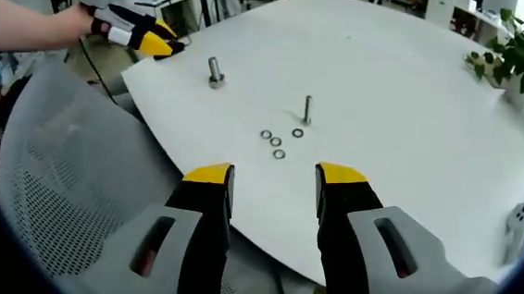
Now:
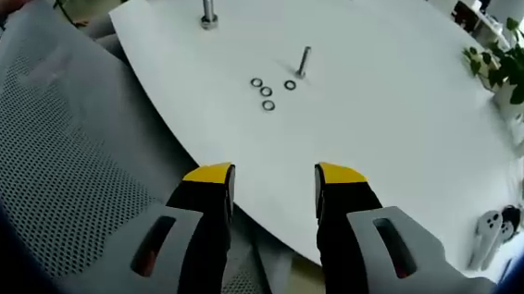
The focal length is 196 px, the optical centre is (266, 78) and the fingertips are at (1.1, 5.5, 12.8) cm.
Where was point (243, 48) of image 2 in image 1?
[251, 103]
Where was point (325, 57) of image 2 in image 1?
[329, 100]
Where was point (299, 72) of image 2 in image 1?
[305, 120]
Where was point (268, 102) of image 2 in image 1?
[278, 151]
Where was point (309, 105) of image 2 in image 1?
[318, 148]
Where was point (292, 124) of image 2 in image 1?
[302, 168]
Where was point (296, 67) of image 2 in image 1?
[301, 115]
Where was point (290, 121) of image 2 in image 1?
[300, 166]
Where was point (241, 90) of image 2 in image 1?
[252, 142]
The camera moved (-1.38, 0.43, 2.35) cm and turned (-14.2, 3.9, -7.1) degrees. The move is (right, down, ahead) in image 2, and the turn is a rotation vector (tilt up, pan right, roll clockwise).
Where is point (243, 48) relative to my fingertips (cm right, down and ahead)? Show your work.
Match in image 1: (251, 103)
Lens distortion: small
Corrected for the turn = (251, 103) rotated by (14.2, -3.9, 7.1) degrees = (237, 51)
Disparity in x = 237 - 243 = -6 px, too small to triangulate
Estimated depth: about 35.1 cm
Right of the camera = (x - centre x) * depth / focal length = (243 - 266) * 35.1 / 196 = -4.1 cm
Down from the camera = (y - centre y) * depth / focal length = (48 - 78) * 35.1 / 196 = -5.4 cm
From the fingertips = (right, down, depth) - fingertips = (-4.1, -5.4, 35.1) - (1.1, 5.5, 12.8) = (-5.2, -10.9, 22.3) cm
Would the fingertips close on that exact spot? no
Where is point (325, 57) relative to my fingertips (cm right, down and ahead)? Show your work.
Match in image 1: (329, 100)
Lens distortion: small
Corrected for the turn = (329, 100) rotated by (14.2, -3.9, 7.1) degrees = (314, 58)
Disparity in x = 314 - 325 = -11 px
Pixels from centre = 314 - 266 = 48 px
Depth = (focal length * move right - pixels from centre * move ahead) / disparity = (196 * (-1.38) - 48 * 2.35) / (-11) = (-270.48 - 112.8) / (-11) = -383.28 / (-11) = 34.8 cm
Right of the camera: about 10.9 cm
Down from the camera: about -3.8 cm
From the fingertips = (right, down, depth) - fingertips = (10.9, -3.8, 34.8) - (1.1, 5.5, 12.8) = (9.8, -9.3, 22.0) cm
Would the fingertips close on that exact spot? no
